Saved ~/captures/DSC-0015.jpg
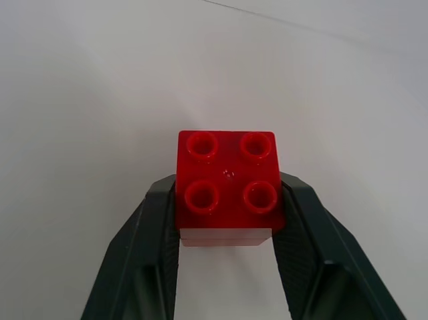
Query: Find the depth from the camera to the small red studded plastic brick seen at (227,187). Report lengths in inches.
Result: 3.1 in
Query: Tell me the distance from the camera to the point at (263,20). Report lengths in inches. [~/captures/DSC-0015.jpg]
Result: 7.2 in
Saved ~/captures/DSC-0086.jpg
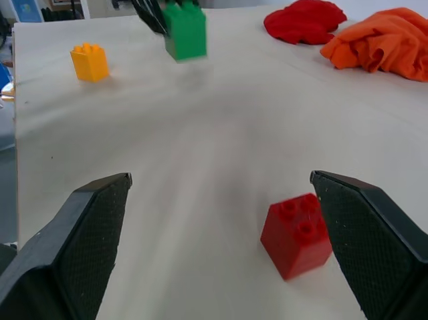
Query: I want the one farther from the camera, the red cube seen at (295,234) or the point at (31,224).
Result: The point at (31,224)
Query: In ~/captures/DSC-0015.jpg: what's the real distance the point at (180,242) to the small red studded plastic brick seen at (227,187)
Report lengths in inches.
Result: 1.1 in
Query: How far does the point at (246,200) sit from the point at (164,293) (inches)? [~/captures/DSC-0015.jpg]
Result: 1.2 in
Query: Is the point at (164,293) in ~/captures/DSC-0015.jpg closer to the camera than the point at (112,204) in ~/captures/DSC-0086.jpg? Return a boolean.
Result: True
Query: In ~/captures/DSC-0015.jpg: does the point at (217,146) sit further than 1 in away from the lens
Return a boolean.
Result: True
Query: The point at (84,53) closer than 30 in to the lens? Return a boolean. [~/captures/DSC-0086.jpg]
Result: True
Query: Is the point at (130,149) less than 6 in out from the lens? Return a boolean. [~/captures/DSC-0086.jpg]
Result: False
